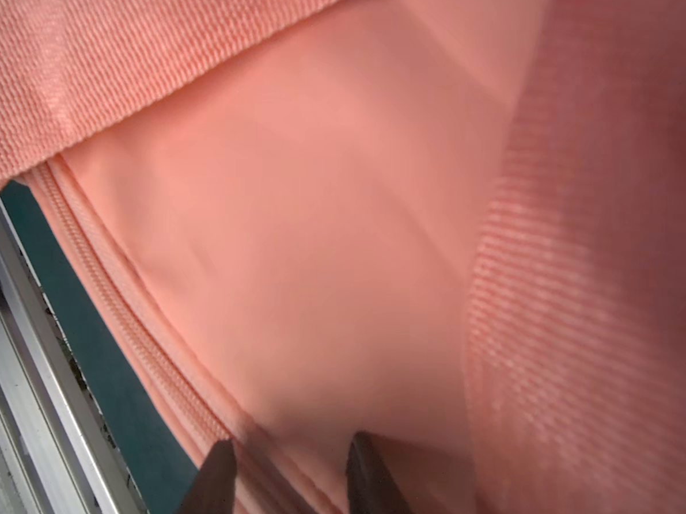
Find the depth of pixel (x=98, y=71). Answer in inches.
3.3 inches
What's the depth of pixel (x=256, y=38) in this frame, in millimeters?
84 millimeters
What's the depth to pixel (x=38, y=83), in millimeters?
86 millimeters
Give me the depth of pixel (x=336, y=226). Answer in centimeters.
9.2 centimeters
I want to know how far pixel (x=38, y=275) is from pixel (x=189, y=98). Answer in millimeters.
168 millimeters
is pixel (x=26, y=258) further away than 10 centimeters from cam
yes
